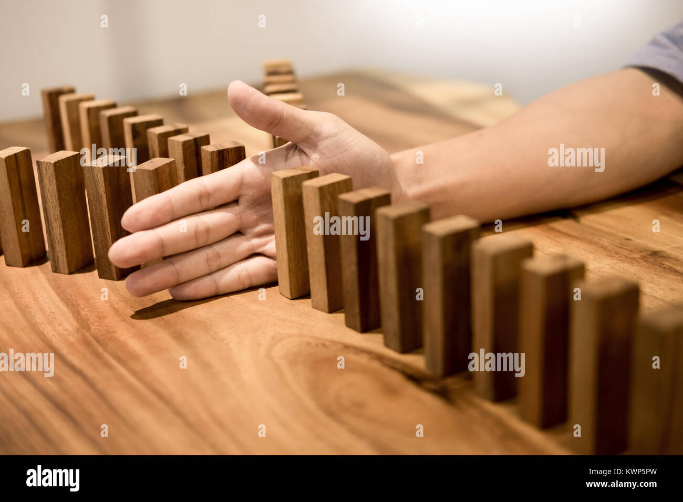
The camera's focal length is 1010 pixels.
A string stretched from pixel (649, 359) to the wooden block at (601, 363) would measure 1.9 centimetres.
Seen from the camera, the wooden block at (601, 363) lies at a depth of 42.0 centimetres.
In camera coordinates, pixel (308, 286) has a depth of 56.0 centimetres.
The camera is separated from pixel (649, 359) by 41.2 centimetres.
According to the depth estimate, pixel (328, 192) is 52.5 centimetres from the camera.
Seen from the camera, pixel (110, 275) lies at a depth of 59.1 centimetres.
